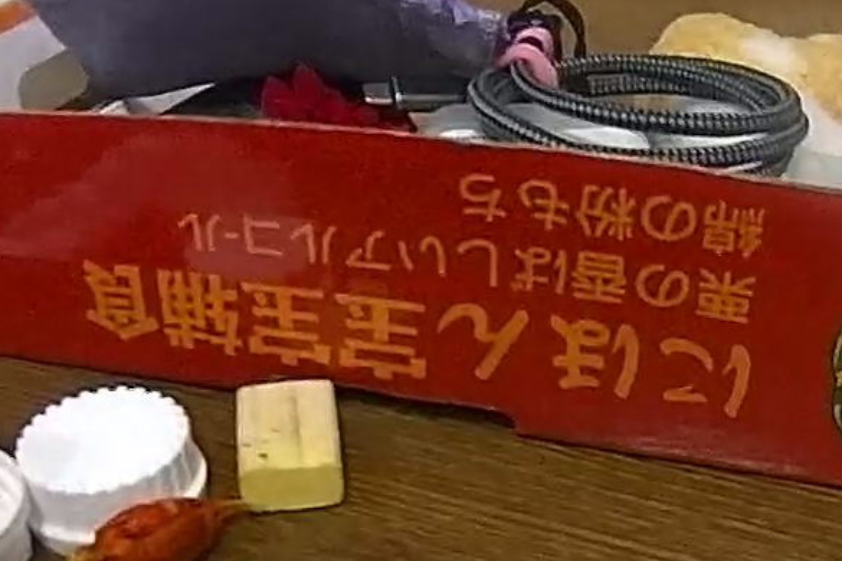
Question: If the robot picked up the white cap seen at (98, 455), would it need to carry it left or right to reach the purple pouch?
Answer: right

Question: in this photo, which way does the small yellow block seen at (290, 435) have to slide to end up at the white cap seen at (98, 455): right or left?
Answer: left

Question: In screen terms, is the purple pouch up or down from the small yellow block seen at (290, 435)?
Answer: up

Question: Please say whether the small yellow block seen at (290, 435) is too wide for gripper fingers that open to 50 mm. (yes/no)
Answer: no

